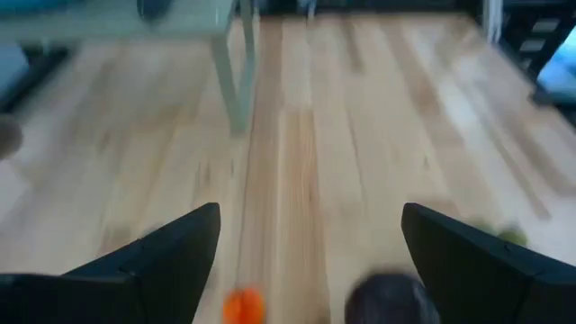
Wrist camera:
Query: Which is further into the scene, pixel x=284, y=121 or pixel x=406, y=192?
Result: pixel x=284, y=121
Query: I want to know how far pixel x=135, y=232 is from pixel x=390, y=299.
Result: about 22.7 centimetres
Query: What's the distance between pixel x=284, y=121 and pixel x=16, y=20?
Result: about 27.2 centimetres
